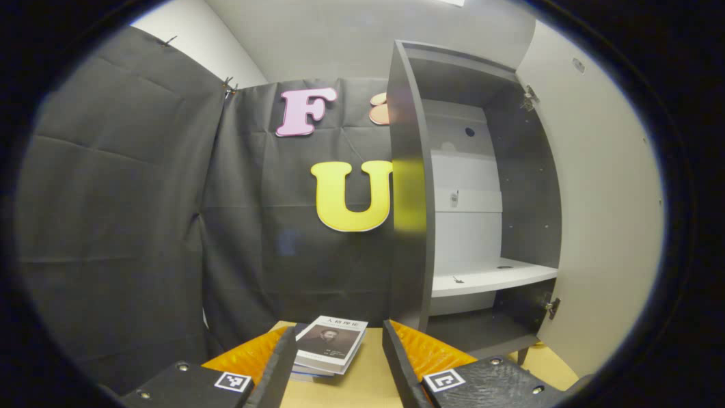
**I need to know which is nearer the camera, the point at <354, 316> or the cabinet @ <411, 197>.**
cabinet @ <411, 197>

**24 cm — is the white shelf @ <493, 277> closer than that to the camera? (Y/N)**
N

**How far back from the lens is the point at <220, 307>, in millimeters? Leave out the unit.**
770

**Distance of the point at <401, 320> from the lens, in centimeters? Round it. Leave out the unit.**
47

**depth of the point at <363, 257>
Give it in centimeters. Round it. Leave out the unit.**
85

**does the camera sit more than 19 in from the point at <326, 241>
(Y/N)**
Y

